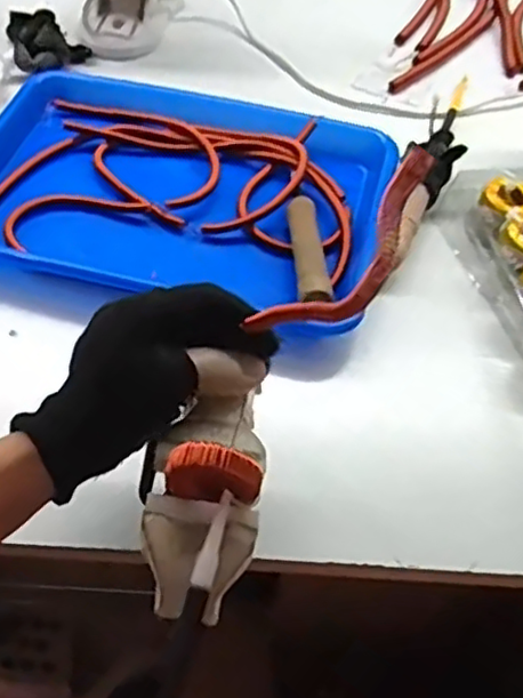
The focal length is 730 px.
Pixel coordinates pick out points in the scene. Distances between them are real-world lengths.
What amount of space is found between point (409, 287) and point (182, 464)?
12.65 inches

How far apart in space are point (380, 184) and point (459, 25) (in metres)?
0.307

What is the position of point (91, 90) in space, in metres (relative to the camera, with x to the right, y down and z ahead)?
(-0.160, -0.231, 0.699)

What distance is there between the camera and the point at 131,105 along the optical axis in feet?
2.291

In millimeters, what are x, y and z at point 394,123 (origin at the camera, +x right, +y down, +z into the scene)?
(113, -197, 738)

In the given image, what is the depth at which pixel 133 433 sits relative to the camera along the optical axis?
0.352 meters

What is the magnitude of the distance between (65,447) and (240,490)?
0.085 m

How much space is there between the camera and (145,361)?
0.342 m

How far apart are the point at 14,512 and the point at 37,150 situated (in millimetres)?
417

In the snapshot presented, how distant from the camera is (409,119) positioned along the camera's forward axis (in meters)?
0.746

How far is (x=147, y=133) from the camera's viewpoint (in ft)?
2.231

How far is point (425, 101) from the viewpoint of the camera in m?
0.775

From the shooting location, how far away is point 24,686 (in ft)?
3.144

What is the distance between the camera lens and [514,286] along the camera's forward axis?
1.848 ft

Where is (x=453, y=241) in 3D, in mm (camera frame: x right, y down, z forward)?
(147, -79, 640)

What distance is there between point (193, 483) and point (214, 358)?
0.233 feet

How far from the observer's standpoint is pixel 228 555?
32.1 cm

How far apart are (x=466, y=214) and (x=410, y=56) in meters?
0.252
